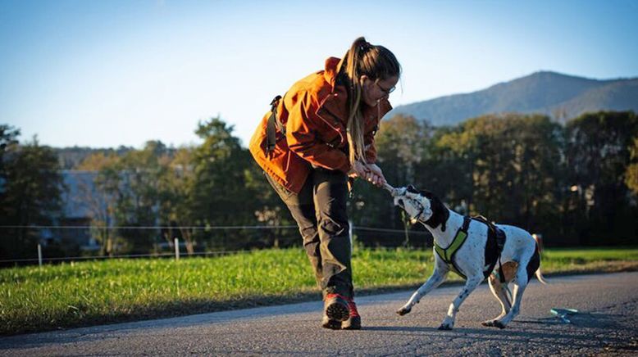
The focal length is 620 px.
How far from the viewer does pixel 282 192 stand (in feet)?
17.1

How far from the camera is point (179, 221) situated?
45938mm

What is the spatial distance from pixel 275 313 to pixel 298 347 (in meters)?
2.03

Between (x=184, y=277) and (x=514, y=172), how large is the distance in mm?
47049

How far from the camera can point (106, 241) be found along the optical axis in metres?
43.0

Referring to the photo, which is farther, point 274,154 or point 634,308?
point 634,308

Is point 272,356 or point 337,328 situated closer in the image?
point 272,356

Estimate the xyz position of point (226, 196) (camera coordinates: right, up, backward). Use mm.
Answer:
(-6622, -1324, -44656)

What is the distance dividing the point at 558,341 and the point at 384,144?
47302mm

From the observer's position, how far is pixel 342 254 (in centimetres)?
491

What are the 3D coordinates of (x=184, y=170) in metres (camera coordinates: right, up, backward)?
(-10.91, 0.63, -50.62)

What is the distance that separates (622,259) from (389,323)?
24.7 metres

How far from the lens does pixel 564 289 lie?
854 cm

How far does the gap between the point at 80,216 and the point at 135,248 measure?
35.1ft

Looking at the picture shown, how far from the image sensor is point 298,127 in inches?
182

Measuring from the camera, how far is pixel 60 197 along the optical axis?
40969mm

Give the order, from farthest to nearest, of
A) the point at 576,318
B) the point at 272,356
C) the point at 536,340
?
1. the point at 576,318
2. the point at 536,340
3. the point at 272,356

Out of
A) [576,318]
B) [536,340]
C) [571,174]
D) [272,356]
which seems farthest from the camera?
[571,174]

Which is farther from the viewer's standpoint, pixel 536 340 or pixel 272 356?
pixel 536 340

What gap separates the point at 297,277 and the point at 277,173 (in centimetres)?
537

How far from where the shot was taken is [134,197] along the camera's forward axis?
158 ft

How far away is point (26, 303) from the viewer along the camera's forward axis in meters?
6.25

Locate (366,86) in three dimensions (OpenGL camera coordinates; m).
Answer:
(0.35, 0.68, -4.59)
